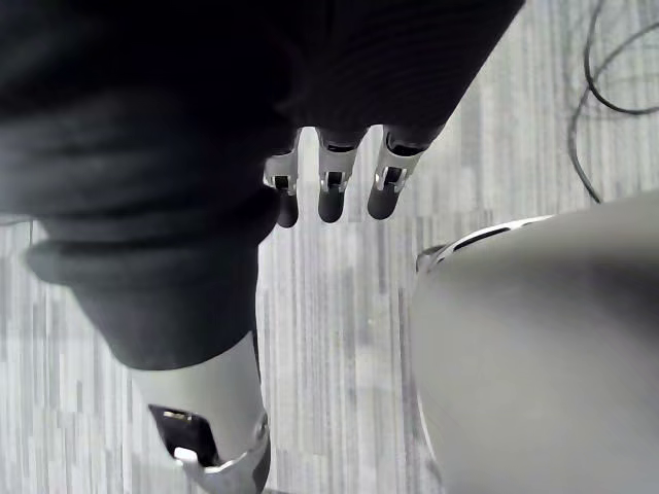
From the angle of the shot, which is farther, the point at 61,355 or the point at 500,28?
the point at 61,355

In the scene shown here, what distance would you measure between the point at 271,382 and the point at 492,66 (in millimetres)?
741

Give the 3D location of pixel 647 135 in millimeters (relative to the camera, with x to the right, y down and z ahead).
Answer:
(495, -186, 463)

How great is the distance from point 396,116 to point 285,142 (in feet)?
0.123

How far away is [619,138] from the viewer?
0.477 metres

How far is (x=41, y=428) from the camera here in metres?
0.938

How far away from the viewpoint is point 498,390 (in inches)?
5.21

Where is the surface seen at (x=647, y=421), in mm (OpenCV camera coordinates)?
(102, 51, 95)

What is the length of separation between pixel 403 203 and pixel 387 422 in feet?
1.356

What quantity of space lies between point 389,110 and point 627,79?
649 mm

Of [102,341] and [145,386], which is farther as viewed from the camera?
[102,341]

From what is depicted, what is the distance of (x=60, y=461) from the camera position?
89.8 cm

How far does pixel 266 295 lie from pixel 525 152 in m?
0.557

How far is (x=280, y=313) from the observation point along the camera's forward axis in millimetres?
679

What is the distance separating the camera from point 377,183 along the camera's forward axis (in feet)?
0.625

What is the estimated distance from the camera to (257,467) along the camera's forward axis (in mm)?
92

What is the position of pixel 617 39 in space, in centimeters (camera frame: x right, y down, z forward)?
(46.8, -34.5, 47.8)

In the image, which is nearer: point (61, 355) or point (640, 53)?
point (640, 53)

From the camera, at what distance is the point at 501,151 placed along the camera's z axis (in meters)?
0.536

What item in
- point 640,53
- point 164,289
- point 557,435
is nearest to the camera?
point 164,289

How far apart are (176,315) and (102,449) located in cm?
108.3

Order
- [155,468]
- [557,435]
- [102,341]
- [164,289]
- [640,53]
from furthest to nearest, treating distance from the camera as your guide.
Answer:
1. [102,341]
2. [155,468]
3. [640,53]
4. [557,435]
5. [164,289]

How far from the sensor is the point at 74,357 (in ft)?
2.963
